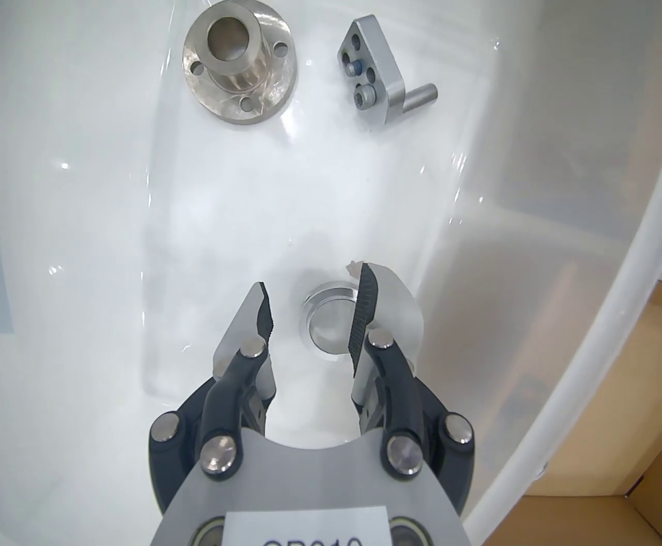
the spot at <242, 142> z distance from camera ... 13.9 centimeters
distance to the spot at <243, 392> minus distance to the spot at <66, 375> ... -10.6 centimeters
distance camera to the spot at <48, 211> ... 14.7 centimeters
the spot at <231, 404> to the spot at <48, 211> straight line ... 18.2 centimeters
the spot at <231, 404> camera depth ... 6.9 centimeters
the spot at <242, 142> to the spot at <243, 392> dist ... 12.9 centimeters
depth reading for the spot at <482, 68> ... 12.7 centimeters
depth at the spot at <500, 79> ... 12.6 centimeters
